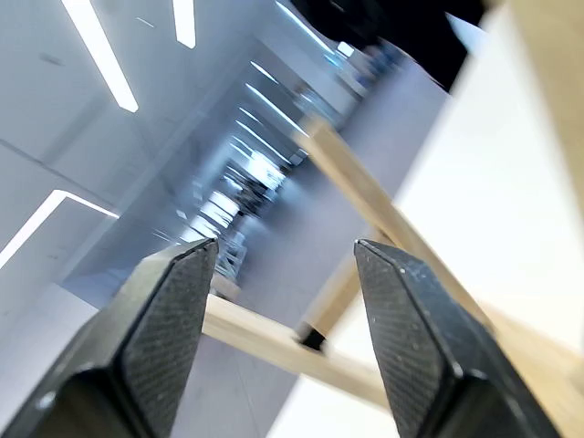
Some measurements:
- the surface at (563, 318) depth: 8.5 inches
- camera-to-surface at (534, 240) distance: 10.8 inches
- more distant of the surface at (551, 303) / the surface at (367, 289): the surface at (551, 303)
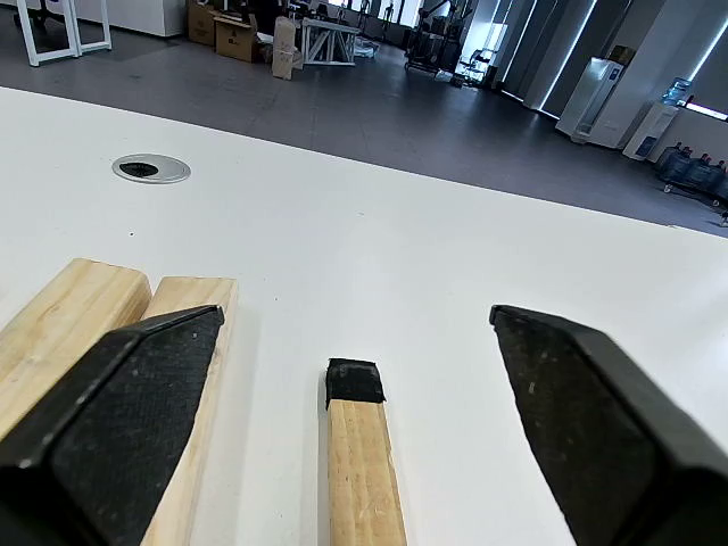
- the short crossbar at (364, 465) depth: 5.1 inches
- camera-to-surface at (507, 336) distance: 3.5 inches
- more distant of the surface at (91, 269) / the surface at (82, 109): the surface at (82, 109)
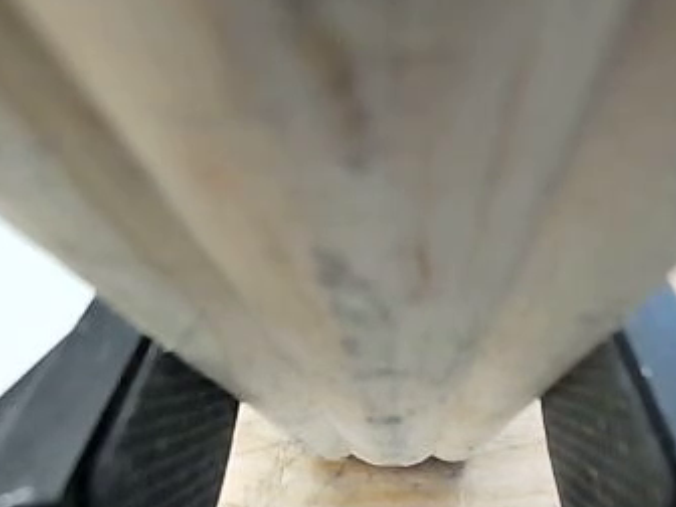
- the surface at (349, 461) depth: 4.3 inches
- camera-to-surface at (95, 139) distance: 1.6 inches
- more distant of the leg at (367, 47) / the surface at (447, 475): the surface at (447, 475)
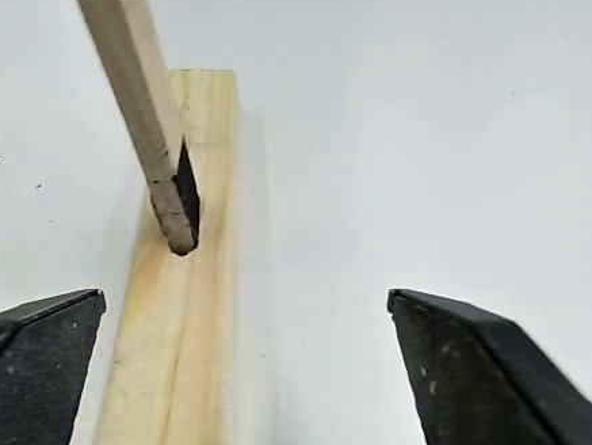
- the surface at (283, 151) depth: 8.3 inches
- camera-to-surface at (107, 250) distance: 6.4 inches
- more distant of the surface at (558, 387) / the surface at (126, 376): the surface at (126, 376)
